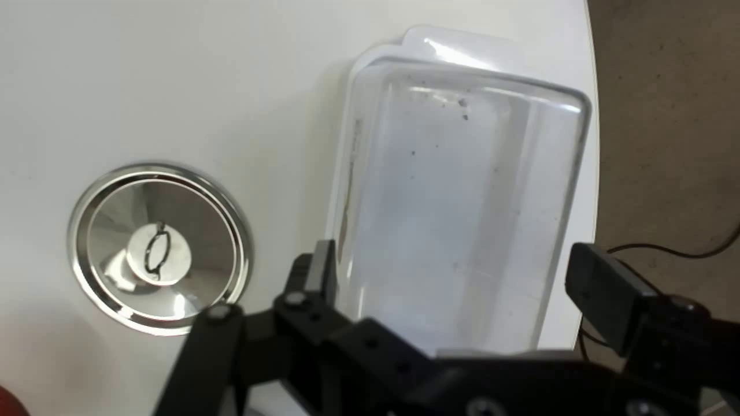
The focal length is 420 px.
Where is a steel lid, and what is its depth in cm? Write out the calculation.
Position in the image: (160, 246)
Edge pixels: (85, 292), (228, 201)
Span in the image = sqrt((228 - 85)**2 + (292 - 201)**2) = 169 px
Actual span ~ 9.9 cm
Depth = focal length * actual span / span in the image = 420 * 9.9 / 169 = 24.6 cm
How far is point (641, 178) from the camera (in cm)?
103.8
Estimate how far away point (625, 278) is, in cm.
13.0
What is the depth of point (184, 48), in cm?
21.6
